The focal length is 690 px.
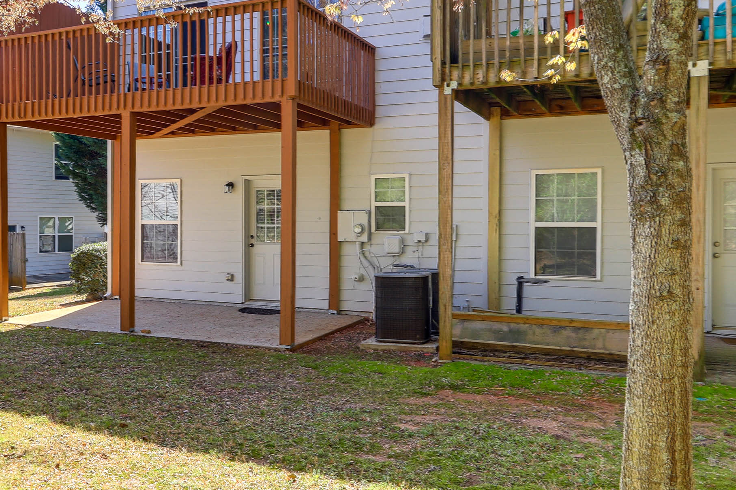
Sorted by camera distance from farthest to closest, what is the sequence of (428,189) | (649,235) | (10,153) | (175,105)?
(10,153) > (428,189) > (175,105) > (649,235)

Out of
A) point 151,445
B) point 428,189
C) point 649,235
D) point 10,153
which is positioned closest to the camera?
point 649,235

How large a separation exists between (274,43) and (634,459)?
6328 millimetres

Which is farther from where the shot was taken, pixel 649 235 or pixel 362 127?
pixel 362 127

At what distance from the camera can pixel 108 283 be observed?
40.3 ft

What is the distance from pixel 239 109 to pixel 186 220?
3.07m

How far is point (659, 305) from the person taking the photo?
3.46 metres

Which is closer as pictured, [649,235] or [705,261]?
[649,235]

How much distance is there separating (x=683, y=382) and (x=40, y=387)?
5299 mm

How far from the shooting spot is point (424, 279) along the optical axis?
29.5ft

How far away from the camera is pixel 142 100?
851 centimetres

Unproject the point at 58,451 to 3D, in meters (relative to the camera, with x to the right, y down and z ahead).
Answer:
(-2.16, 1.44, 4.47)

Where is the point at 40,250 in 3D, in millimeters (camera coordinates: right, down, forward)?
(-10331, 156, 20051)

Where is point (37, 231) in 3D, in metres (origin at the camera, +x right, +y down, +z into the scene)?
(-10.34, -0.43, 19.90)

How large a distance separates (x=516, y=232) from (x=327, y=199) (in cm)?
280

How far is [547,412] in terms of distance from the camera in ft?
20.0

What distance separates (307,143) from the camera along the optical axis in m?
10.9

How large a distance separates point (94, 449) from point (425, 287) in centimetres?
522

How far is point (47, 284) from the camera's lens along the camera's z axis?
56.9ft

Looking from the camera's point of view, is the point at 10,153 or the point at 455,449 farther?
the point at 10,153

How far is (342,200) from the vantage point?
10623mm

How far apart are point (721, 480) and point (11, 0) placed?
6922 millimetres

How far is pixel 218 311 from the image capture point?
10.7m
